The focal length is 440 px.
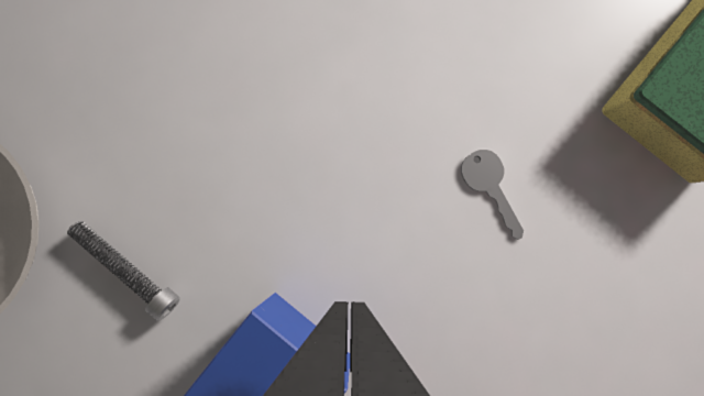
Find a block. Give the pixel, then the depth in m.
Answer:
(256,352), 0.180 m

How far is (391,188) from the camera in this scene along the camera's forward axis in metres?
0.234

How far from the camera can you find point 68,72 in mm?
242

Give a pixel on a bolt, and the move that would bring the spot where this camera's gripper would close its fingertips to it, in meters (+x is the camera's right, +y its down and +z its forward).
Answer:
(125,271), offset (-0.115, -0.001, 0.073)

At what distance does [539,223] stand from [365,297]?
0.100m

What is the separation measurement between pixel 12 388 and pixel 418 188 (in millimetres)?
241

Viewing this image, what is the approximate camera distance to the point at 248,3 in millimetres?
242

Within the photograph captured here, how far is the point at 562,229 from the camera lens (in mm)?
231

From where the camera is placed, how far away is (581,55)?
23.6 centimetres

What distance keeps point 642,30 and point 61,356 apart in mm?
359

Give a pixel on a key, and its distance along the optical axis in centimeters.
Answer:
[488, 183], 23.0 centimeters

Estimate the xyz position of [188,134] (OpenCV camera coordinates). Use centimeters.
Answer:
(-8.9, -3.5, 23.9)

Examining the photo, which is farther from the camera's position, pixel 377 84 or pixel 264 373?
pixel 377 84

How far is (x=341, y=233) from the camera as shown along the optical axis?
233mm

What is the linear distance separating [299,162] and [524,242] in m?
0.127

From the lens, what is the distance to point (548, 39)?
23.7cm

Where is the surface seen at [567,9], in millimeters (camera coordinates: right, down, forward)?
(118, -103, 238)

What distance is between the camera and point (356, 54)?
0.239 m

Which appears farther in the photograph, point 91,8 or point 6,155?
point 91,8

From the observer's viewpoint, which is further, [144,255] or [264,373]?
[144,255]
